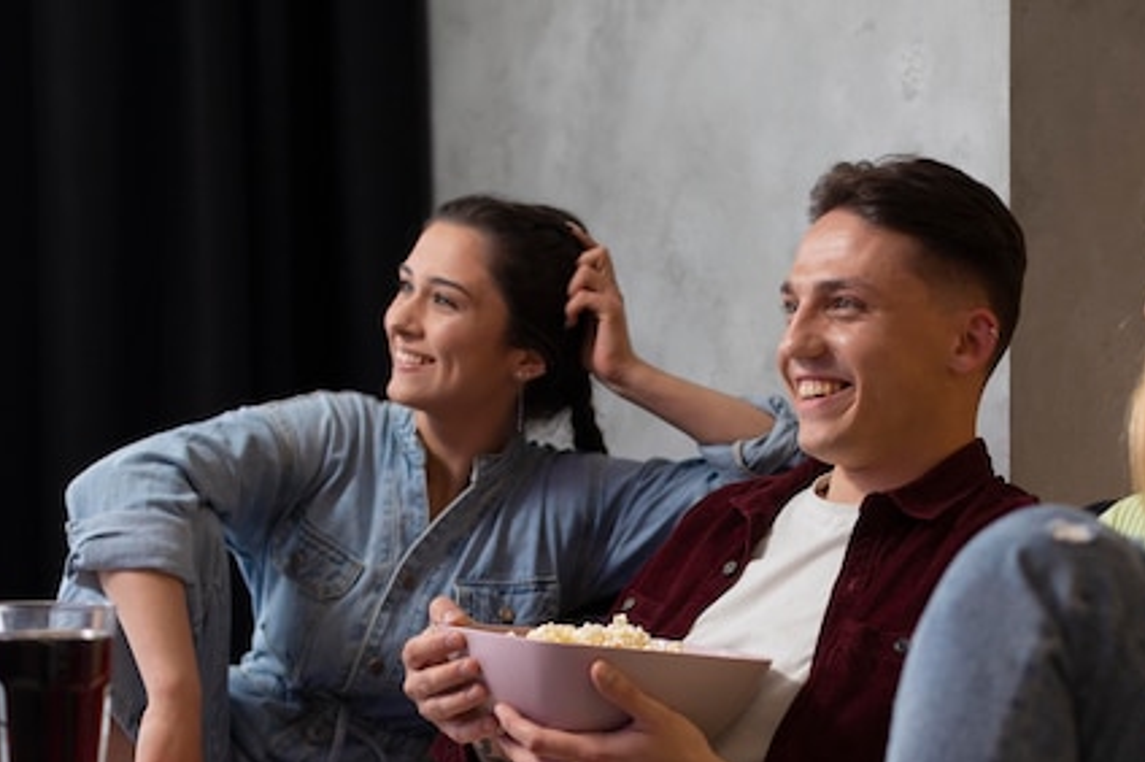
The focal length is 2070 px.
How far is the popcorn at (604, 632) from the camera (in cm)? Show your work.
Endpoints: (525, 635), (680, 642)
Real size: about 13.6 cm
Apparent size = sqrt((680 - 525)^2 + (642 - 635)^2) = 155 px
Depth = focal length * real size / apparent size = 2070 * 13.6 / 155 = 181.6 cm
